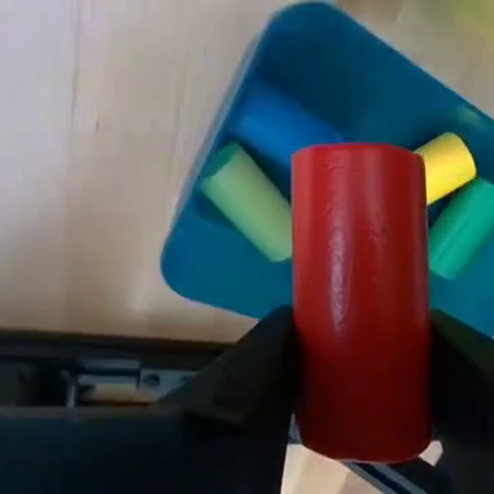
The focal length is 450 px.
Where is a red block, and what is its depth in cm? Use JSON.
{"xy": [361, 309], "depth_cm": 8.2}
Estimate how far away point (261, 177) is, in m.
0.210
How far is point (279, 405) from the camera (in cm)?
7.6
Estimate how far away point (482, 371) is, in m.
0.073
